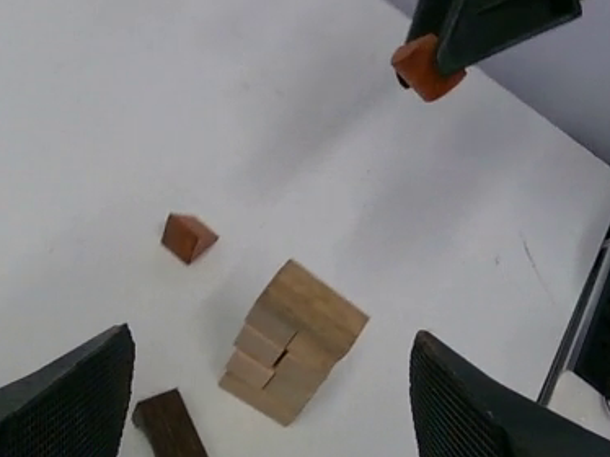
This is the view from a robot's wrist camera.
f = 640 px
In 3D, how far are the fingertips from the little reddish-brown block at column 188, row 237?
A: 35.3cm B: 19.8cm C: 11.1cm D: 6.2cm
=> A: 35.3cm
